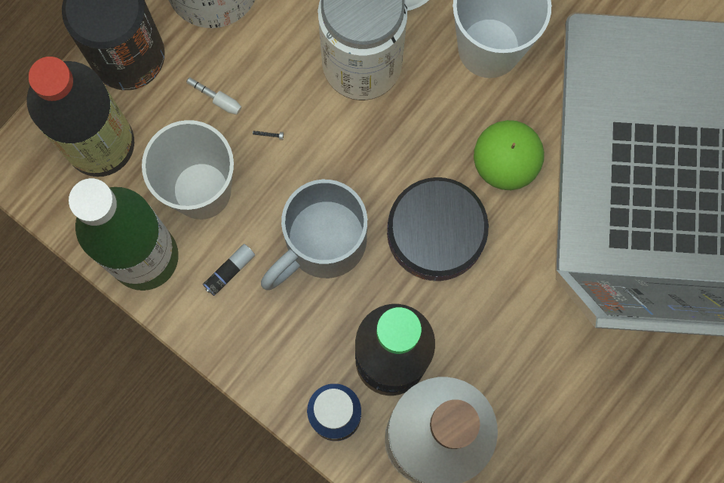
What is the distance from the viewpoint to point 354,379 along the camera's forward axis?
1.123m

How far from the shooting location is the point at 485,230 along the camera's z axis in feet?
3.646

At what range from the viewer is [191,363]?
1.125 metres

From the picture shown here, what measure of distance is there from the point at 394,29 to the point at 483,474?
376mm

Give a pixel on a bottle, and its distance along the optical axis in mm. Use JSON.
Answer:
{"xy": [334, 412], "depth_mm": 1010}

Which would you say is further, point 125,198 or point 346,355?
point 346,355

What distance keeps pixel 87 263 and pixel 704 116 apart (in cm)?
54.9

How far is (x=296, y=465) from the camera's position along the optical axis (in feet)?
5.948

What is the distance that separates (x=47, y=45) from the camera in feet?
6.297

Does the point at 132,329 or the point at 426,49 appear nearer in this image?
the point at 426,49

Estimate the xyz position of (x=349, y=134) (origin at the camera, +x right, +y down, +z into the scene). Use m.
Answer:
(-0.011, -0.094, 1.161)

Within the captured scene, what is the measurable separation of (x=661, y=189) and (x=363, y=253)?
0.860 feet

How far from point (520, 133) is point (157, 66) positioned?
1.050 ft

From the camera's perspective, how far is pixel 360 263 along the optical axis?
3.742 ft

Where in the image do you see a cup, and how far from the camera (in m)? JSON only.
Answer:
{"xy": [498, 32], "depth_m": 1.174}

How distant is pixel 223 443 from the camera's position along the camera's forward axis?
5.964ft

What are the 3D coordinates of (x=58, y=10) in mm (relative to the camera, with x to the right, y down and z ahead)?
(-442, -337, 1929)

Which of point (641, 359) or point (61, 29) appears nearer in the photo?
point (641, 359)

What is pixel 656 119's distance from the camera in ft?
3.779
